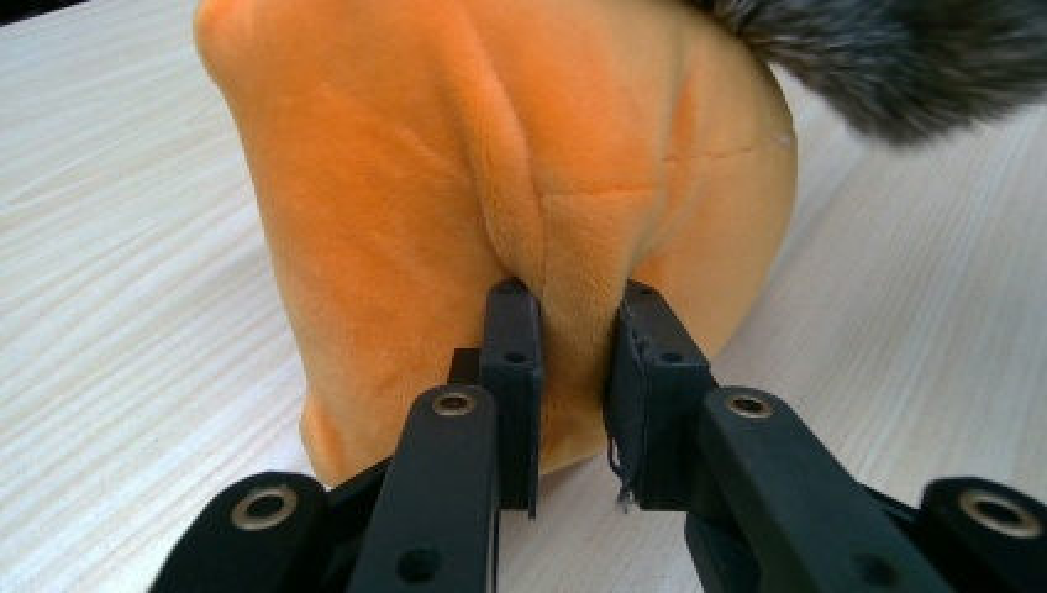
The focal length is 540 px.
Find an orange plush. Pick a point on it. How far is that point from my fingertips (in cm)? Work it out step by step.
Where the fingertips would meet: pixel (569, 332), depth ~ 11.4 cm
Orange plush: pixel (539, 142), depth ~ 8.5 cm
Ahead = object depth - fingertip depth = 8.5 - 11.4 = -2.9 cm
Right of the fingertips ~ -0.7 cm
Down from the fingertips ~ -3.2 cm
Total distance = sqrt(ahead**2 + right**2 + down**2) = sqrt((-2.9)**2 + (-0.7)**2 + (-3.2)**2) = 4.4 cm
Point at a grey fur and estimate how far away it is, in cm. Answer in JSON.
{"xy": [924, 67], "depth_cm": 11.2}
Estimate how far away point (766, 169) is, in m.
0.10
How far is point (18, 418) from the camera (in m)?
0.15
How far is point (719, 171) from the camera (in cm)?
9.6
